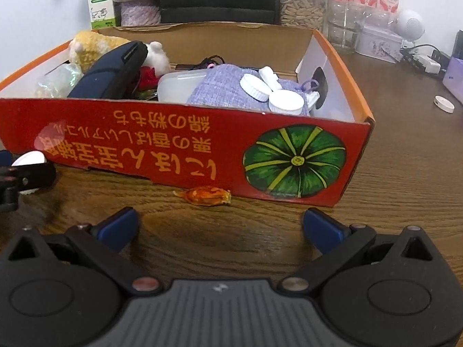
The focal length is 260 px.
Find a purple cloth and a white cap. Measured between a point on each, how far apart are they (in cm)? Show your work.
Purple cloth: pixel (220, 89), depth ≈ 19.1 cm
White cap: pixel (282, 101), depth ≈ 20.6 cm
Gap across the image ≈ 5.2 cm
Depth gap = 20.6 - 19.1 = 1.5 cm
Total distance = sqrt(gap across the image^2 + depth gap^2) = sqrt(5.2^2 + 1.5^2) = 5.4 cm
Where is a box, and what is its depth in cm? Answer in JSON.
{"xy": [252, 154], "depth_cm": 14.5}
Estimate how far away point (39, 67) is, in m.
0.24
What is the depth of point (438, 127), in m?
0.25
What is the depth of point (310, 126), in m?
0.13
